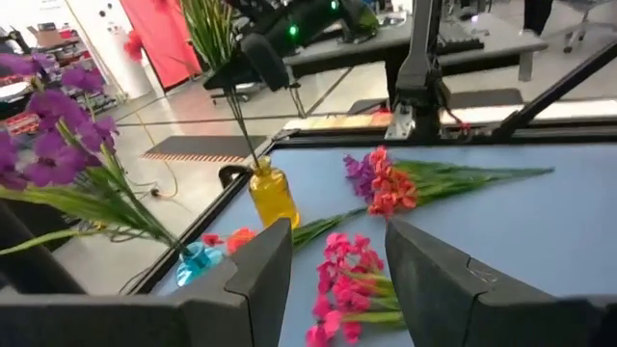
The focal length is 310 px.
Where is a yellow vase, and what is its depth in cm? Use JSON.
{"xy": [268, 187], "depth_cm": 48.3}
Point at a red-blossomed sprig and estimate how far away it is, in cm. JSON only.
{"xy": [354, 283], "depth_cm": 36.5}
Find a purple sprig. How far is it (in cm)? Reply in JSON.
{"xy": [361, 173], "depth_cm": 58.6}
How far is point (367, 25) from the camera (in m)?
0.997
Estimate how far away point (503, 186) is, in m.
0.494
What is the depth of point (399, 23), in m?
1.081
